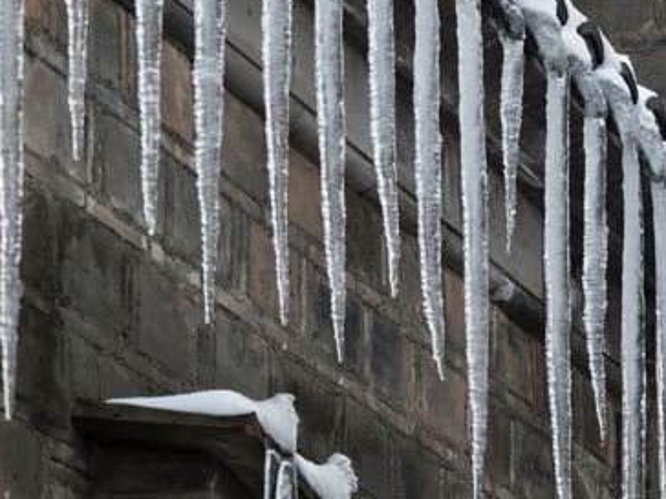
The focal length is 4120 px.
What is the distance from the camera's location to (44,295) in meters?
6.85

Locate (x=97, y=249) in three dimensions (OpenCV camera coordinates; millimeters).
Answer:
(-405, 0, 7083)

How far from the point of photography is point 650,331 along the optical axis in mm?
10385

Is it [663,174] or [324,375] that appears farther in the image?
[663,174]

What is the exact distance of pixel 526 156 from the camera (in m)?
9.42

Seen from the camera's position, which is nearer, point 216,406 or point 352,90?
point 216,406

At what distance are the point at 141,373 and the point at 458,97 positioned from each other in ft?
5.90

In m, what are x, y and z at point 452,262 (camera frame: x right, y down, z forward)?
(0.26, 0.03, 9.01)

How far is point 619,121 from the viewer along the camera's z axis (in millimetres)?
9513

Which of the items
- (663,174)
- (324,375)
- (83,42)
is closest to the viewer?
(83,42)

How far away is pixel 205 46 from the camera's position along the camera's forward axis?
6996mm

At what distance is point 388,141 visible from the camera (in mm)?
7878

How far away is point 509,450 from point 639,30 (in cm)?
214

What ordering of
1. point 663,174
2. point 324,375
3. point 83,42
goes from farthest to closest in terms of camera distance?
point 663,174, point 324,375, point 83,42

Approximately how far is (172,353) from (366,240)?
1.21 metres

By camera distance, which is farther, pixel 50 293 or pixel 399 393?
pixel 399 393

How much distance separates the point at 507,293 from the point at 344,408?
1227 mm

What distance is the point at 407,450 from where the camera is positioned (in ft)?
28.1

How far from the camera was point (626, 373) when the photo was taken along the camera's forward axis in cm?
956

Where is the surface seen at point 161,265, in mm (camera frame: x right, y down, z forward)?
(-306, 29, 7359)

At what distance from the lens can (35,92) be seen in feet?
22.6

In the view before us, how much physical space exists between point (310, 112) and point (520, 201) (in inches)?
58.4

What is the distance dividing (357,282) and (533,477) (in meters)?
1.27
